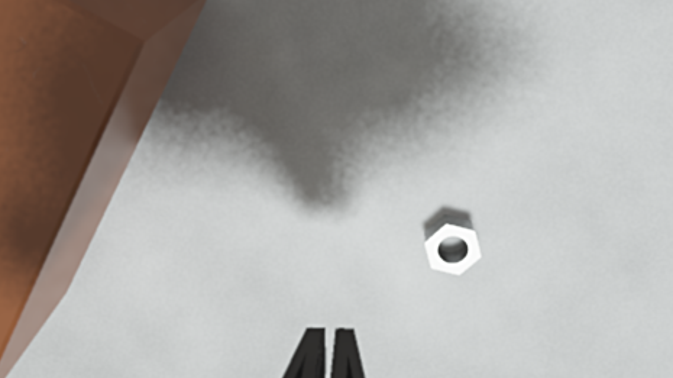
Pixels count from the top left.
The picture puts the spot at column 421, row 323 at a depth of 21.2 cm.
For the block seen at column 16, row 135 versus the nut seen at column 456, row 257, closer to the camera is the block.
The spot at column 374, row 189 lies at roughly 19.7 cm from the camera.
The distance from the camera to the spot at column 510, row 22 is 17.8 cm.
The picture puts the spot at column 275, row 15 at a depth of 18.0 cm.
